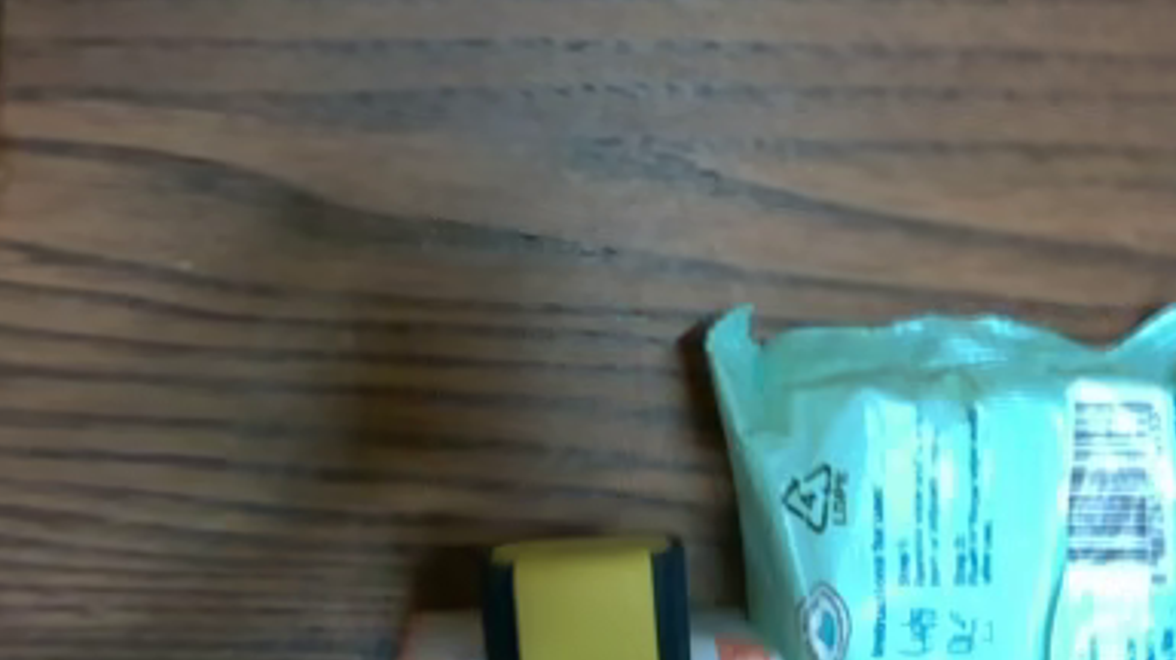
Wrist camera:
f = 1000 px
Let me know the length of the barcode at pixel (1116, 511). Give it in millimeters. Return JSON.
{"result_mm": 23}

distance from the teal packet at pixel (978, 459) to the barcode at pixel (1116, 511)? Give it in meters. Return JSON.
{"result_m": 0.023}

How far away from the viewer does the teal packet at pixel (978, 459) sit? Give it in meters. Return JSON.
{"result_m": 0.138}

